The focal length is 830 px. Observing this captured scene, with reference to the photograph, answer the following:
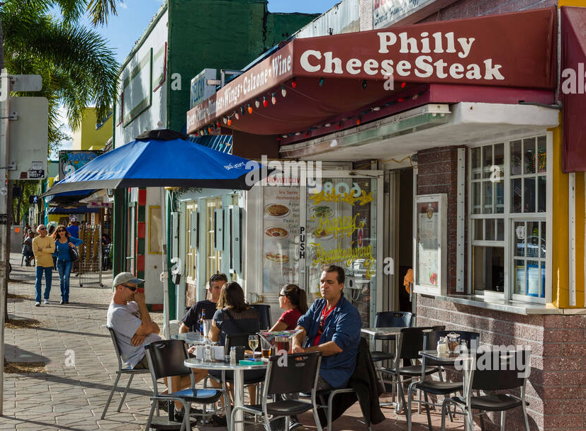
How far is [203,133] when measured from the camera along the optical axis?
38.2 feet

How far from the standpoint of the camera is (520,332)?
725 centimetres

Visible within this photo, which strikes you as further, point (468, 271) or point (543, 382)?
point (468, 271)

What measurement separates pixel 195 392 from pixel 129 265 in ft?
53.7

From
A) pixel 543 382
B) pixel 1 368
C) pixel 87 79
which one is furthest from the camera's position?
pixel 87 79

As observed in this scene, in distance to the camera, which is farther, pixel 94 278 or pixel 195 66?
pixel 94 278

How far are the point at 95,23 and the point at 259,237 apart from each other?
4735mm

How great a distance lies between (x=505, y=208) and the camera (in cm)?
780

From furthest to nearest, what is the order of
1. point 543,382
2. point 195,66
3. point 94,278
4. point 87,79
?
point 94,278
point 87,79
point 195,66
point 543,382

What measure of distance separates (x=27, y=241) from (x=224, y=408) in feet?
92.4

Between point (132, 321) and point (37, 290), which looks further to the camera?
point (37, 290)

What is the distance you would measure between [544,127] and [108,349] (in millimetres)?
8291

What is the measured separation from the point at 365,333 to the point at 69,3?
44.1ft

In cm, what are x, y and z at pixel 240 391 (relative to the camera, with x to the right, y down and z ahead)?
(-43, 143, 681)

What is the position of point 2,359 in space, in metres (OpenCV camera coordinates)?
(-2.81, 1.39, 8.05)

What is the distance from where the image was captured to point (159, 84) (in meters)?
17.6

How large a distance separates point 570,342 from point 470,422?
43.0 inches

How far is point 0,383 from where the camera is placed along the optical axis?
819 centimetres

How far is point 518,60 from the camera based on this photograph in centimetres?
692

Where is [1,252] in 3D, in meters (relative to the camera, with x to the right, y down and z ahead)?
(-2.94, 0.37, 8.40)

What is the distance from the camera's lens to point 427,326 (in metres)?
8.90

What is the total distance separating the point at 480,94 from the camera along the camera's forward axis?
22.7 ft

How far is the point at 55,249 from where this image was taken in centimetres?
1957
